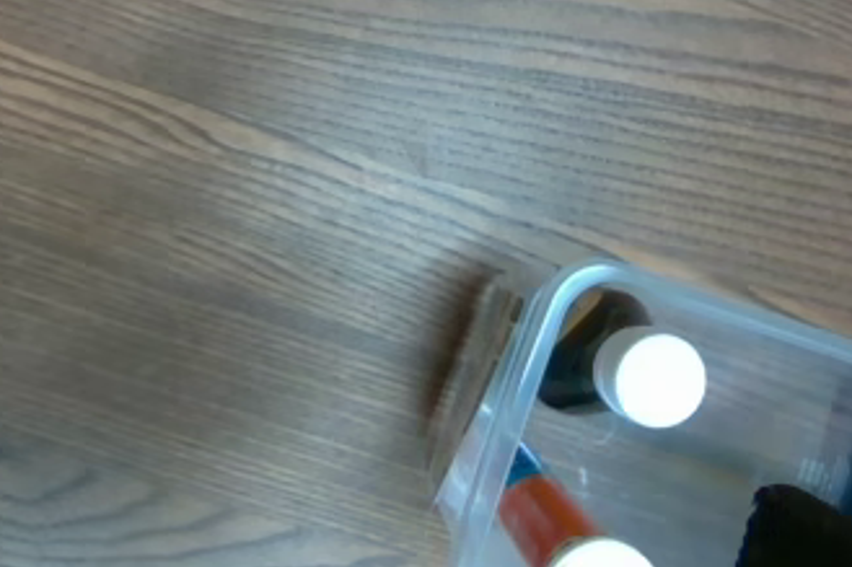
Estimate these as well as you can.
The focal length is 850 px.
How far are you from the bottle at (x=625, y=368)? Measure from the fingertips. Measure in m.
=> Approximately 0.189 m
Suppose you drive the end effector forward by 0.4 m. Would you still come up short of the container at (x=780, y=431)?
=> No
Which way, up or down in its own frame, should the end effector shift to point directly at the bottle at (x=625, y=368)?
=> Down
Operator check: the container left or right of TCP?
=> Right
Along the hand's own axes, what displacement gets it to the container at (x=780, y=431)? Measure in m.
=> 0.207 m to the right / 0.188 m down / 0.236 m forward
